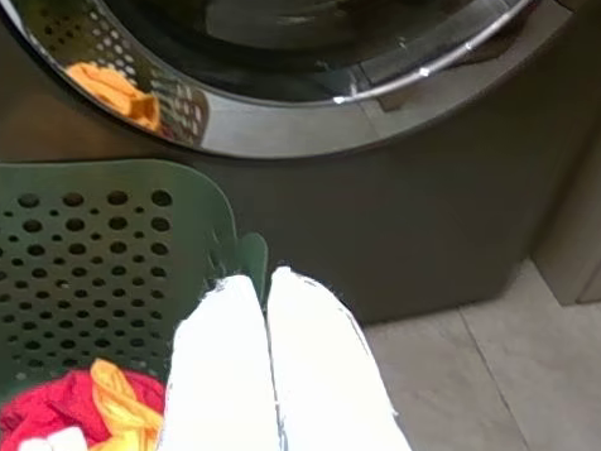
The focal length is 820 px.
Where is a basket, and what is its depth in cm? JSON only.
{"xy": [77, 37], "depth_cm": 62.0}
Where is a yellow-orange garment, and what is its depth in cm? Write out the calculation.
Position in the image: (134, 104)
Edge pixels: (77, 65), (159, 119)
Span in the image = √((159 − 77)² + (119 − 65)²) = 98 px
Actual span ≈ 8.2 cm
Distance from the camera = focal length × actual span / span in the image = 820 × 8.2 / 98 = 68.6 cm
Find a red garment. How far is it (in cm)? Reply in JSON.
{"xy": [56, 407], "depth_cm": 79.9}
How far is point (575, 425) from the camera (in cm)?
94.7
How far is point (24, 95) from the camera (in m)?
0.662
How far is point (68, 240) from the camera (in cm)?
77.2
